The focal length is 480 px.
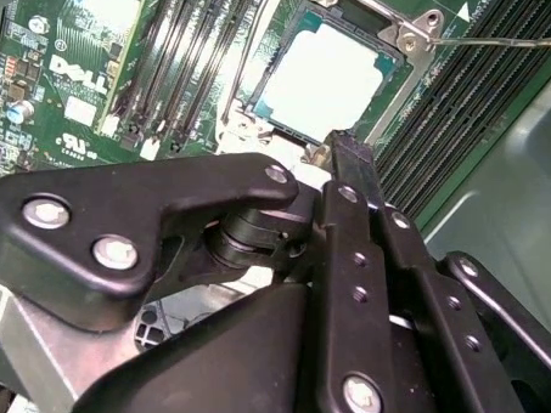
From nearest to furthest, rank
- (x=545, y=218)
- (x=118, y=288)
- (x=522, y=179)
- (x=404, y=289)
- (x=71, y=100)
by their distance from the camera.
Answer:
(x=118, y=288) < (x=404, y=289) < (x=545, y=218) < (x=522, y=179) < (x=71, y=100)

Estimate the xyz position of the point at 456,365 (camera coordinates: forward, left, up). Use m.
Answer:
(0.079, -0.030, -0.027)

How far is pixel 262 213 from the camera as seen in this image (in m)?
0.11

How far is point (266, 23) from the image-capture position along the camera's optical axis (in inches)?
7.95

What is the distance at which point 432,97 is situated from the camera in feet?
0.70

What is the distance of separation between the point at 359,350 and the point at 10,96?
21.7cm

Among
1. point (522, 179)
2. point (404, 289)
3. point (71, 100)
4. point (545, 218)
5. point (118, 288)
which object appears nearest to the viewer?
point (118, 288)

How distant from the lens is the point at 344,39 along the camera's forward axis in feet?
0.65

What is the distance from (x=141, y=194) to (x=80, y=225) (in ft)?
0.05

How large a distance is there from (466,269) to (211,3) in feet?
0.48

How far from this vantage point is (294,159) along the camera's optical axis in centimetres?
23.4

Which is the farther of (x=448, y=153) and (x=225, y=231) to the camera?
(x=448, y=153)

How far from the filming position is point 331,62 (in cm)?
20.3

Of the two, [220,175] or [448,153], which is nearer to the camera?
[220,175]

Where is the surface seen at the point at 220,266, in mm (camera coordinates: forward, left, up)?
(114, 13, -14)

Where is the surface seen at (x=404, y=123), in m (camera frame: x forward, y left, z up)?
(0.224, -0.061, 0.040)

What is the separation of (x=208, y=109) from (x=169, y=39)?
0.04 metres

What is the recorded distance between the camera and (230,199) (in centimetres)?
10.2

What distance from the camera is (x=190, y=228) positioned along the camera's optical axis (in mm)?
100

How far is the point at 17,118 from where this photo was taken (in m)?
0.23

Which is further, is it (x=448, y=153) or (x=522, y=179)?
(x=448, y=153)

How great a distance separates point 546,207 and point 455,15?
88 mm

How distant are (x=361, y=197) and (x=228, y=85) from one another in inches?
4.53
